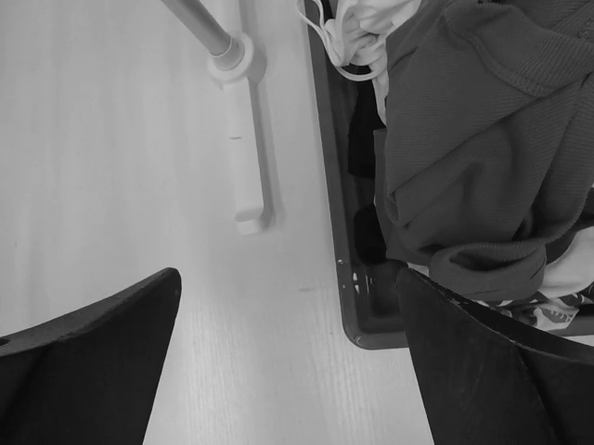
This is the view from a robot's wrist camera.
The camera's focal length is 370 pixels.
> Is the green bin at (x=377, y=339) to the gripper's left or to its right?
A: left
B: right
B
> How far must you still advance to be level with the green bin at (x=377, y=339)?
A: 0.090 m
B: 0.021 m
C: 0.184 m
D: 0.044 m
B
